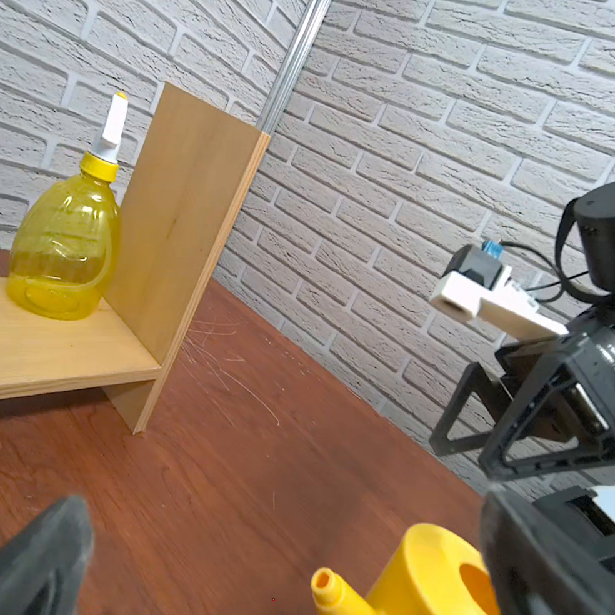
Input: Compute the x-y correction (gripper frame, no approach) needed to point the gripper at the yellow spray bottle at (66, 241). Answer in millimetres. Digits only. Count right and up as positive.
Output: (-181, -47)
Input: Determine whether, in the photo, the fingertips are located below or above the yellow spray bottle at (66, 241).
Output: below
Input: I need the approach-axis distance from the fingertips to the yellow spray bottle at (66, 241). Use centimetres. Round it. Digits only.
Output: 26
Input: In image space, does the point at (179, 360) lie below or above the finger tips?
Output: above
